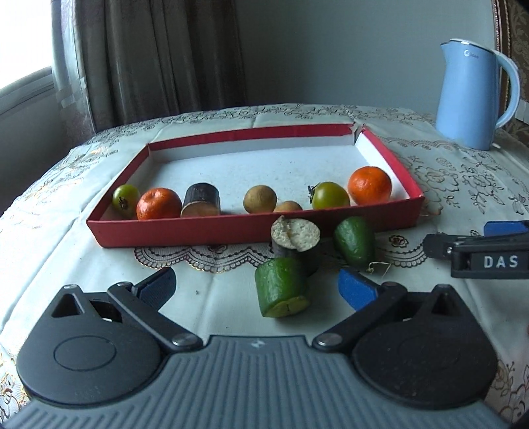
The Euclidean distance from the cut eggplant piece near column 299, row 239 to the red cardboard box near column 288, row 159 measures 178 mm.
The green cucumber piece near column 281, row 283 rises 29 mm from the work surface.
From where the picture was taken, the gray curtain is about 576 mm away.
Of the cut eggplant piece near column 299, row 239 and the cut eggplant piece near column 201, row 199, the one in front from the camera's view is the cut eggplant piece near column 299, row 239.
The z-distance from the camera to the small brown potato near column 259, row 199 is 219 mm.
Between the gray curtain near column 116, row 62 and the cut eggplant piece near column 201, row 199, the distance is 706 mm.
